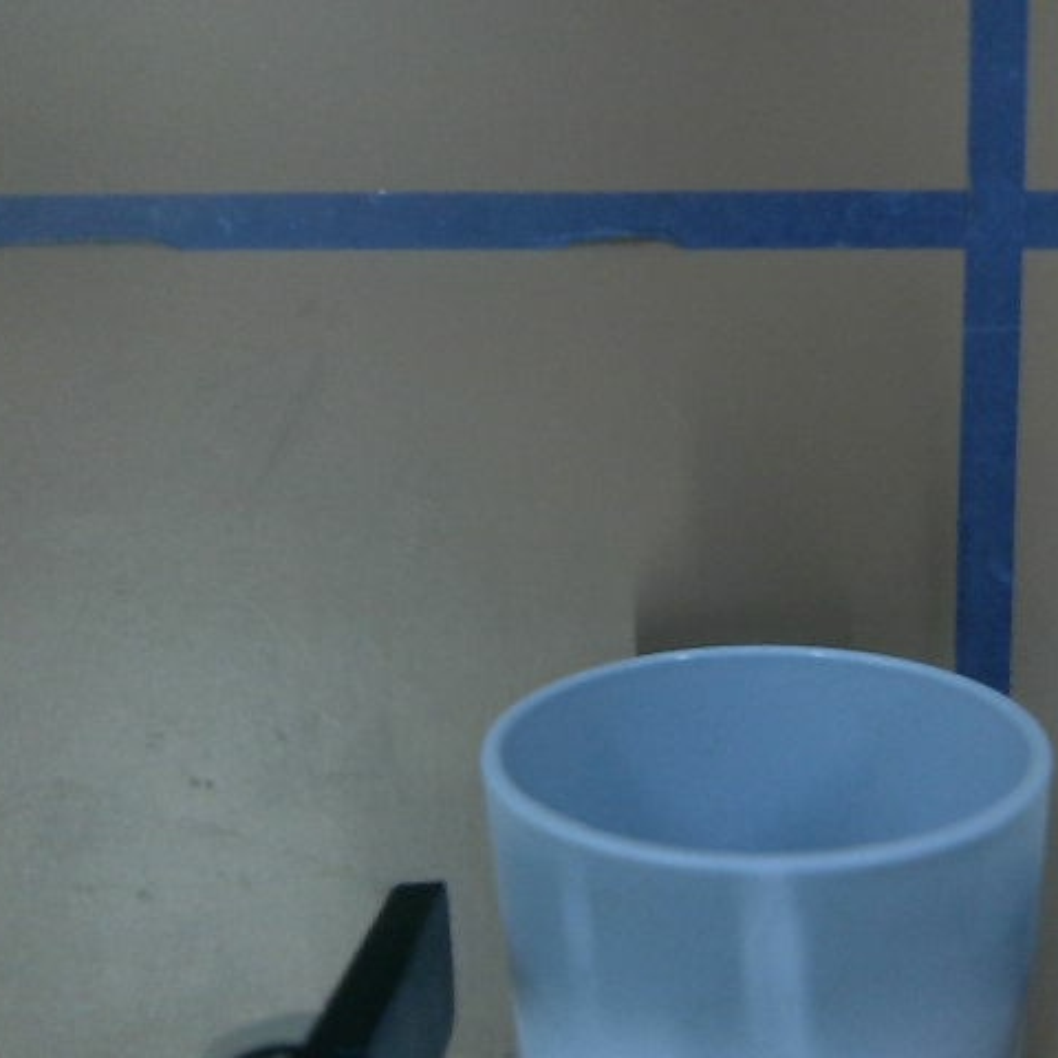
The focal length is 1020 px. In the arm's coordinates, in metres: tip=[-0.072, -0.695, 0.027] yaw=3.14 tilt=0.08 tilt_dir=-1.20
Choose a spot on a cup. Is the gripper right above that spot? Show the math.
Cup: at (838, 816)
Going straight down, the gripper lands at: (755, 901)
Gap right in the picture: about 0.015 m
Gap up in the picture: about 0.007 m
Picture right, in the arm's axes = (cos(yaw), sin(yaw)) = (cos(3.14), sin(3.14)) = (-1.000, 0.002)
Picture up, in the arm's axes = (-sin(yaw), cos(yaw)) = (-0.002, -1.000)
Move = gap right * picture right + gap up * picture up = 0.015 * (-1.000, 0.002) + 0.007 * (-0.002, -1.000) = (-0.015, -0.007) m
Target = tip + move = (-0.072, -0.695) + (-0.015, -0.007) = (-0.087, -0.702) m
Length of the move = sqrt((-0.015)^2 + (-0.007)^2) = 0.017 m
Lined up (within 0.02 m)? 0.017 < 0.02, so yes
